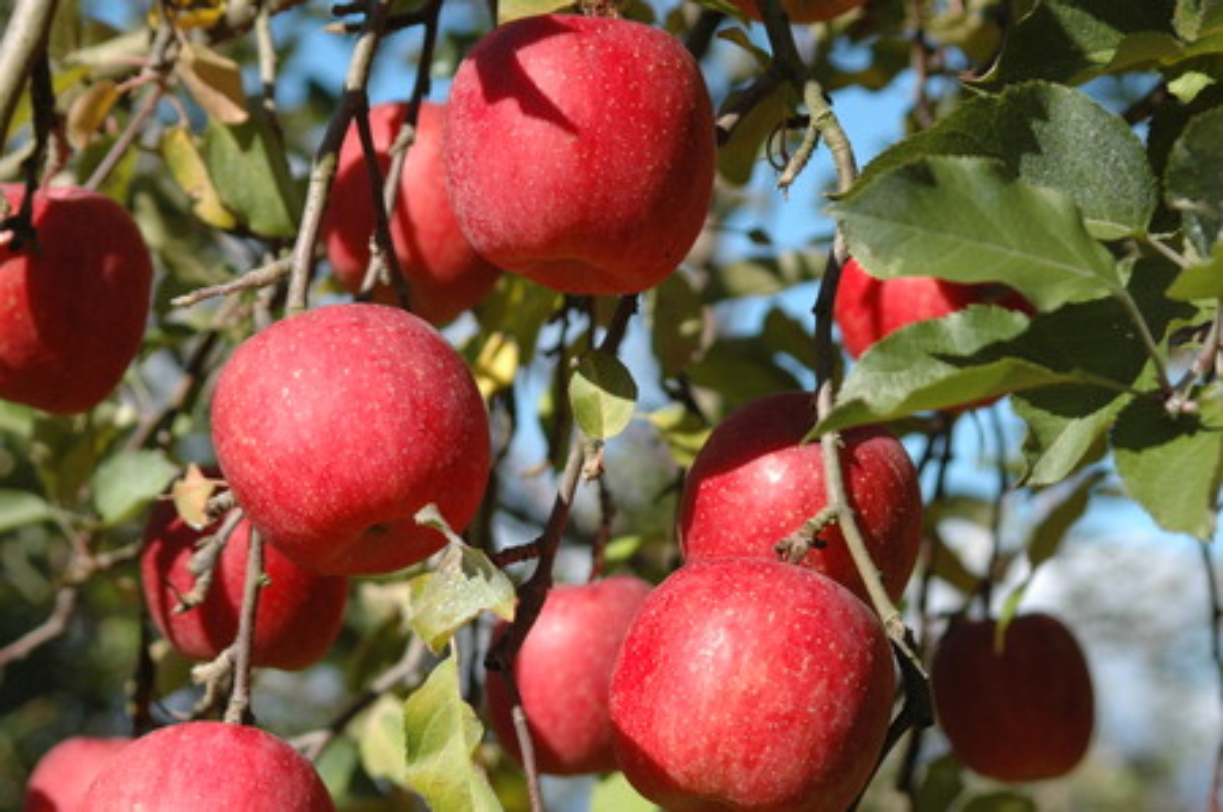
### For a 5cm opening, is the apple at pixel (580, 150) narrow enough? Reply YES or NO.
NO

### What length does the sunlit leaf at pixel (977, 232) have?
roughly 7.6cm

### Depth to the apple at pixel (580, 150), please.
roughly 85.5cm

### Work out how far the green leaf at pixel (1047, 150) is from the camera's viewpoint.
roughly 76.3cm

